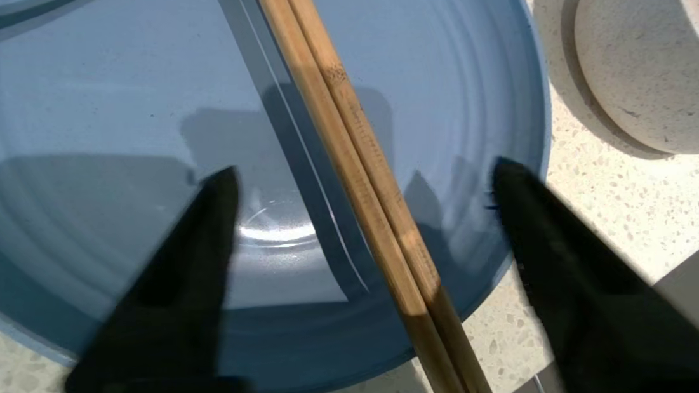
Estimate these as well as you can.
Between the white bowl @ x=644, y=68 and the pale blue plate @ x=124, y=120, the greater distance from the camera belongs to the white bowl.
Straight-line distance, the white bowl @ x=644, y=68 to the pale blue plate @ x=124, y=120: 19.5 cm.
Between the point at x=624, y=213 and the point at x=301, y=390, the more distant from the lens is the point at x=624, y=213.
